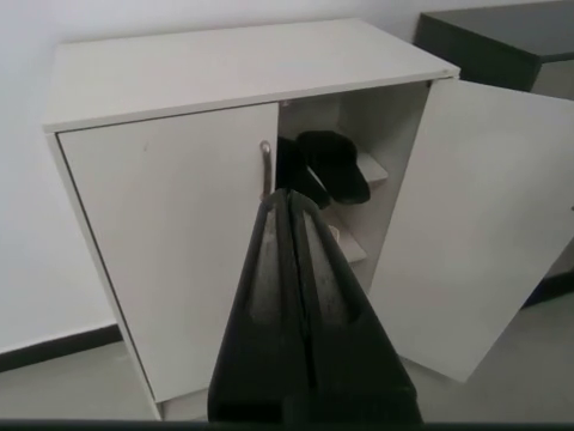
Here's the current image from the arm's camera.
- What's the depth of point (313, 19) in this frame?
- Close to 66.2 centimetres.
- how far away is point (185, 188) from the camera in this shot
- That's 44.2 centimetres.
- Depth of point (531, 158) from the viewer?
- Somewhere near 52.7 centimetres.
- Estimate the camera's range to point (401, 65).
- Close to 50.2 centimetres.
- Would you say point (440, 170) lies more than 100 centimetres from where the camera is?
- no
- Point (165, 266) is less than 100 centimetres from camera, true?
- yes
